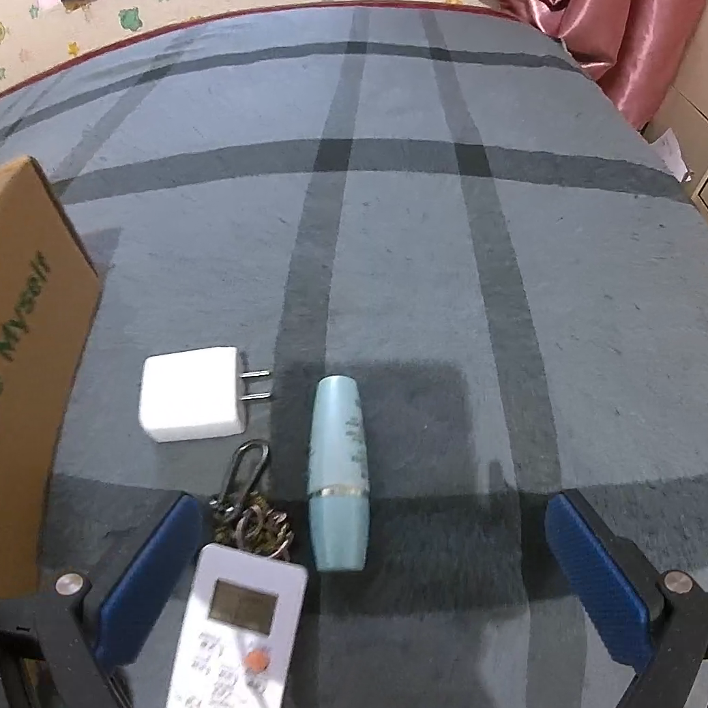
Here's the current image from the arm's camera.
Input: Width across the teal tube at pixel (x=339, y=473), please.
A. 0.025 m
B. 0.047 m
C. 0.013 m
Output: A. 0.025 m
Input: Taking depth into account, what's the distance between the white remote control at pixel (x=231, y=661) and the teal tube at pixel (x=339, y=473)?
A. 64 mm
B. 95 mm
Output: B. 95 mm
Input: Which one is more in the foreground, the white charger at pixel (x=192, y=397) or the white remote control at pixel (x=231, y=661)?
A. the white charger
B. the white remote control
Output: B. the white remote control
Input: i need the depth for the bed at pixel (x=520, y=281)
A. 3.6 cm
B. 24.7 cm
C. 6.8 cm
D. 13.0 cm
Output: B. 24.7 cm
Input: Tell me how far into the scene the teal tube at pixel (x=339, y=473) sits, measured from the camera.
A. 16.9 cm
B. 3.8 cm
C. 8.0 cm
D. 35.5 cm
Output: A. 16.9 cm
